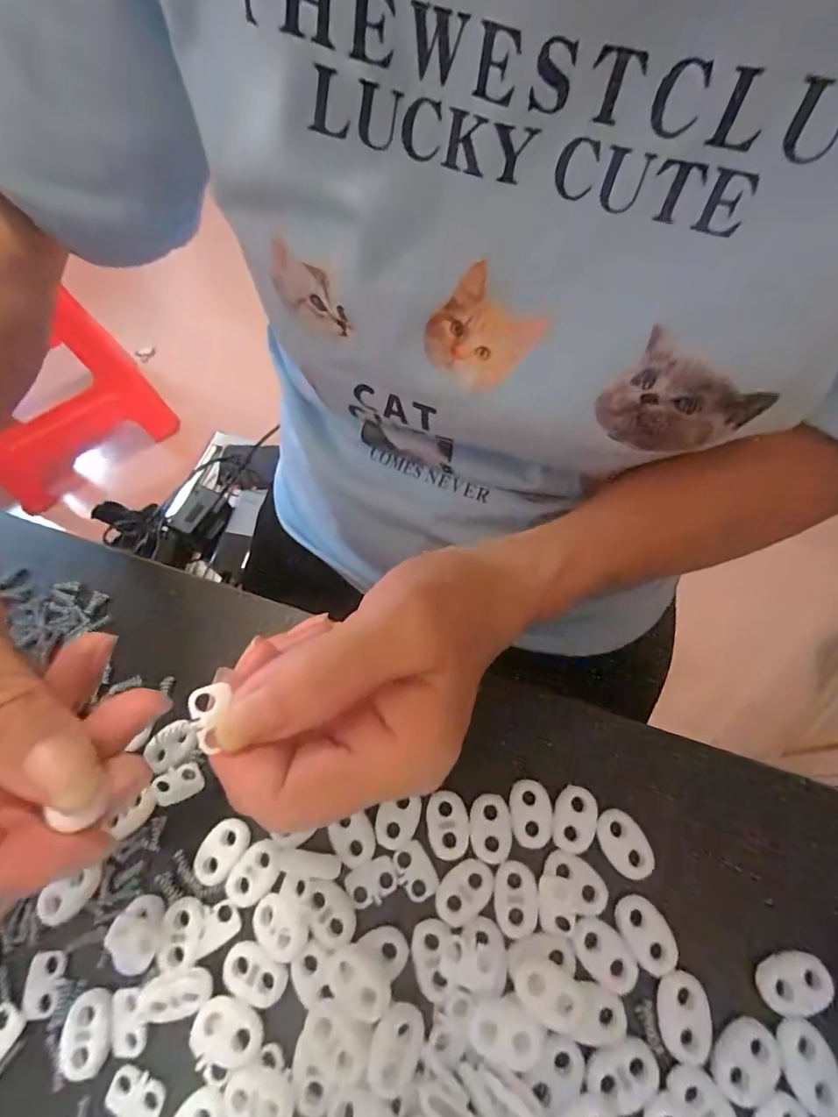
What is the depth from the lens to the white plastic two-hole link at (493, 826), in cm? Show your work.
Edge pixels: (490, 794), (490, 865)
True size across the view ≈ 2.6 cm
Size in the image = 865 - 794 = 71 px
Focal length ≈ 490 px
Distance from the camera = focal length * true size / size in the image = 490 * 2.6 / 71 = 17.9 cm
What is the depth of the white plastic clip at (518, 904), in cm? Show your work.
Edge pixels: (515, 860), (515, 939)
True size across the view ≈ 2.7 cm
Size in the image = 939 - 860 = 79 px
Distance from the camera = focal length * true size / size in the image = 490 * 2.7 / 79 = 16.7 cm
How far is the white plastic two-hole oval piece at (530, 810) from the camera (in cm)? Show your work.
Edge pixels: (531, 780), (531, 850)
True size across the view ≈ 2.6 cm
Size in the image = 850 - 780 = 70 px
Distance from the camera = focal length * true size / size in the image = 490 * 2.6 / 70 = 18.2 cm
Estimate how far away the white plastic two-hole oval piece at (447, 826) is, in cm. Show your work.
Edge pixels: (443, 790), (450, 861)
True size across the view ≈ 2.7 cm
Size in the image = sqrt((450 - 443)^2 + (861 - 790)^2) = 71 px
Distance from the camera = focal length * true size / size in the image = 490 * 2.7 / 71 = 18.6 cm
